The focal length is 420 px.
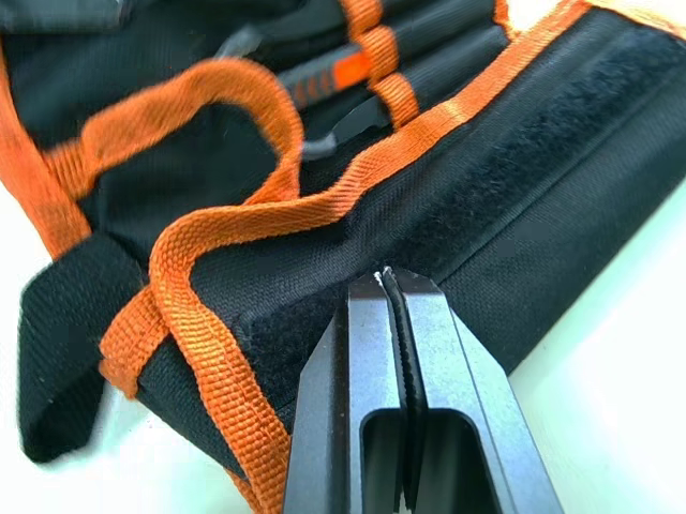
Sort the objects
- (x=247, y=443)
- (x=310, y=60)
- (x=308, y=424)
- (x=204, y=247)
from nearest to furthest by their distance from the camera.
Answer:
(x=308, y=424) < (x=247, y=443) < (x=204, y=247) < (x=310, y=60)

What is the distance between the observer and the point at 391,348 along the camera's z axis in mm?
67

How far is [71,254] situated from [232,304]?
4.3 cm

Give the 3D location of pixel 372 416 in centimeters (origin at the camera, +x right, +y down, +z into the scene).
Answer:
(0.4, 2.2, 5.8)

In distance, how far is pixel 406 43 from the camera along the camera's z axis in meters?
0.130

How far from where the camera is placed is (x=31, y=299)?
97 millimetres

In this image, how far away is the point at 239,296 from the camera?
9.8 cm

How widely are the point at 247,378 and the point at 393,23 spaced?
11.2 cm

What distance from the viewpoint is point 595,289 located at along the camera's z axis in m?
0.120

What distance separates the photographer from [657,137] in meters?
0.121

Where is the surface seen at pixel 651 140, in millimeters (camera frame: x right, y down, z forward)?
(89, -33, 120)

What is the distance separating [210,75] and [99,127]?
0.106 feet

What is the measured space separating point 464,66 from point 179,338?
0.116 meters

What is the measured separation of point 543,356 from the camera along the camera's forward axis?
4.47 inches

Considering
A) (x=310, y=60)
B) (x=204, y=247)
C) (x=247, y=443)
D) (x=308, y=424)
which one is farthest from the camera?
(x=310, y=60)

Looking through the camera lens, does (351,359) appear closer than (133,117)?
Yes

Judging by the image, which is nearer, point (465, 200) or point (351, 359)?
point (351, 359)

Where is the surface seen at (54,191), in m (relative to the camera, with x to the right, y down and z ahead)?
(-0.076, -0.017, 0.111)

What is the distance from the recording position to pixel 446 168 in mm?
116

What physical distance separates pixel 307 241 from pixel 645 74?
113 mm

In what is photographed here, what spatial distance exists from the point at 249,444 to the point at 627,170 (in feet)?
0.395

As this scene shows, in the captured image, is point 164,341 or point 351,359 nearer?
point 351,359

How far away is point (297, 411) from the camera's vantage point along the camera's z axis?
0.060 meters
